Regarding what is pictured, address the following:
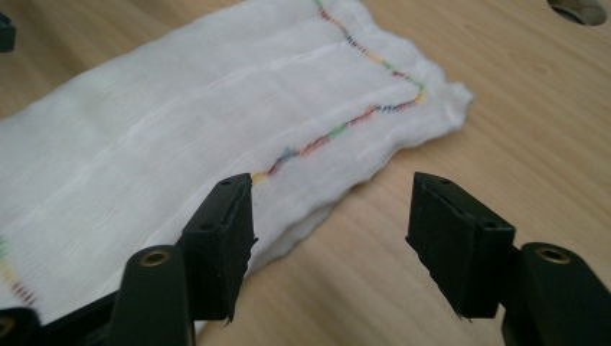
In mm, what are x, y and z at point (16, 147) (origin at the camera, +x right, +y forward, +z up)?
(-140, 151, 12)

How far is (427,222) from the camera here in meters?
0.086

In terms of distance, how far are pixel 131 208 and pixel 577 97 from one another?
0.283 metres

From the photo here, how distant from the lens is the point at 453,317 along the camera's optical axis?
14.0 cm

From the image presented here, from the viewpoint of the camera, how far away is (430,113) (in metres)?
0.189

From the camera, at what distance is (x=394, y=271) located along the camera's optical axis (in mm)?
147

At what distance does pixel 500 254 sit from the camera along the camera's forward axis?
6.7cm

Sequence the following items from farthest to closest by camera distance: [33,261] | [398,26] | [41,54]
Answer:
[398,26] → [41,54] → [33,261]

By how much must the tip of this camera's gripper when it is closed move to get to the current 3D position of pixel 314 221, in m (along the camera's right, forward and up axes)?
(-0.004, 0.043, -0.017)

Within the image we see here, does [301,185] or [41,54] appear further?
[41,54]

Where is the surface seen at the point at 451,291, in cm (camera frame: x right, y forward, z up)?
(3.5, 7.5, -2.9)

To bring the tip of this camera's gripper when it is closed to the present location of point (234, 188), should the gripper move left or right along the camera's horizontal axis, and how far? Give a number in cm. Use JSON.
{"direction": "left", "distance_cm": 2.8}

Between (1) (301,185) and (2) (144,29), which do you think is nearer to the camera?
(1) (301,185)

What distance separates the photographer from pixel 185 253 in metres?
0.066

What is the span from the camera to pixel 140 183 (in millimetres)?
147

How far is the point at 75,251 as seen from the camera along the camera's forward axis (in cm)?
13.8

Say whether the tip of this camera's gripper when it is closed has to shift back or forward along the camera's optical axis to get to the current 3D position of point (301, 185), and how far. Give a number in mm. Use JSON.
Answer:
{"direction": "forward", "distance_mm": 41}

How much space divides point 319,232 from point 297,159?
1.51 inches

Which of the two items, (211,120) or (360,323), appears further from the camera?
(211,120)

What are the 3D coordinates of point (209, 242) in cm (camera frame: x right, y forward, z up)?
(-2.0, 6.6, -1.5)

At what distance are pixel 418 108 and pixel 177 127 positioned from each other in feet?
0.454

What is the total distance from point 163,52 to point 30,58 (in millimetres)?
85

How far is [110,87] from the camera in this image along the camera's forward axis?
0.164 metres

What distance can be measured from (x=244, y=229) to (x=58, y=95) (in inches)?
5.97

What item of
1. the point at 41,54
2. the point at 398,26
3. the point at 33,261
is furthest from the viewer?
the point at 398,26

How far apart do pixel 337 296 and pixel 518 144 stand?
0.144 meters

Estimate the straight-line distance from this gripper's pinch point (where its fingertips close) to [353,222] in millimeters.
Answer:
51
